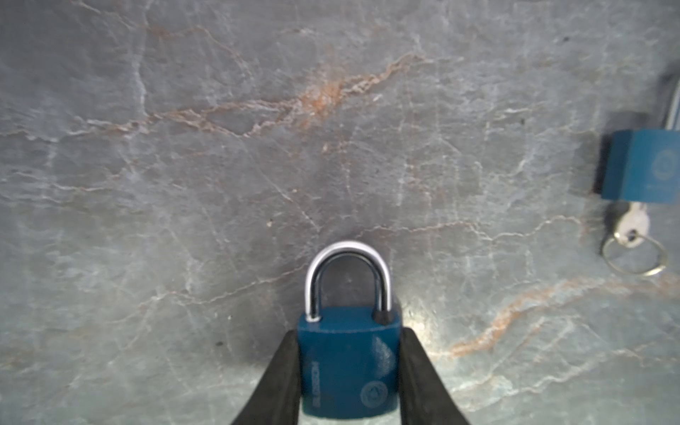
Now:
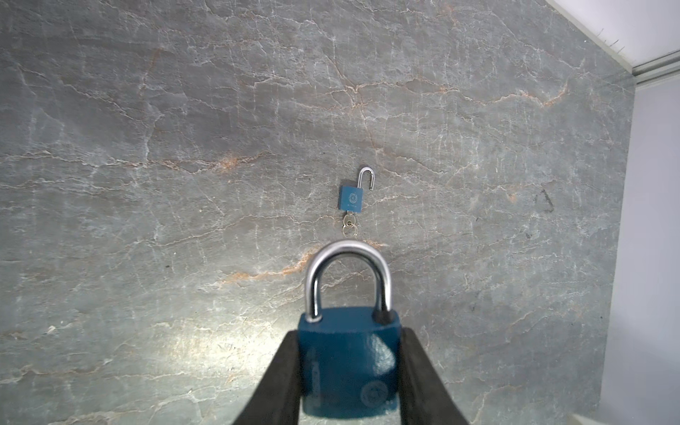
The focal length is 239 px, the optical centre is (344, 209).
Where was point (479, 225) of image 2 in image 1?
out of view
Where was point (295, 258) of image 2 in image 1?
[481, 322]
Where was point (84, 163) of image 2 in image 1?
[30, 135]
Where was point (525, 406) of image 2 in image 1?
out of view
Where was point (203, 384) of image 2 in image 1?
out of view
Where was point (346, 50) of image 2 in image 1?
out of view
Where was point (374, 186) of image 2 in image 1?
out of view
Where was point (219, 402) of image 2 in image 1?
out of view
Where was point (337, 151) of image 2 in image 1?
[605, 29]
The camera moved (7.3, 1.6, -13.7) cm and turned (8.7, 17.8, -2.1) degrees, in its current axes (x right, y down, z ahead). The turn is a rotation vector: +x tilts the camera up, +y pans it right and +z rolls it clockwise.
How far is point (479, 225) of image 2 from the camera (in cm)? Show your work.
Same point in image 1: out of view, so can't triangulate
Depth by eye ~ 33.2 cm
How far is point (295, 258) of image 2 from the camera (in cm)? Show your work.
Same point in image 1: (481, 322)
Lens distortion: small, but non-square pixels can throw off triangulation
Depth by eye ~ 24.4 cm
